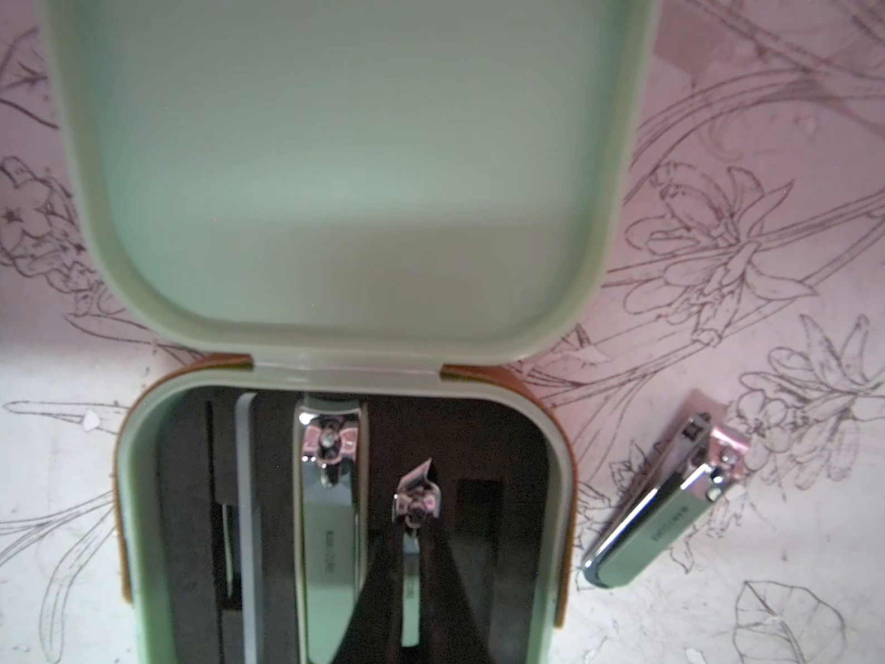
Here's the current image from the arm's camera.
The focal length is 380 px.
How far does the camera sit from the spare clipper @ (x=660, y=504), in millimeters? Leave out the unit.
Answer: 101
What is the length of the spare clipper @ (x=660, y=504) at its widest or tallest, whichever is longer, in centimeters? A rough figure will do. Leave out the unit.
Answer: 6
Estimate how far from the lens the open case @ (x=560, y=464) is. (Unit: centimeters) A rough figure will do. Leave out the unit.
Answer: 9
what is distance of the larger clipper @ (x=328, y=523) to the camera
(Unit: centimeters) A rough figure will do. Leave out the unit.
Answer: 9
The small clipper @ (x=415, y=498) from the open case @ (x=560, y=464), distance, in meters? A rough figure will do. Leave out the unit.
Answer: 0.04
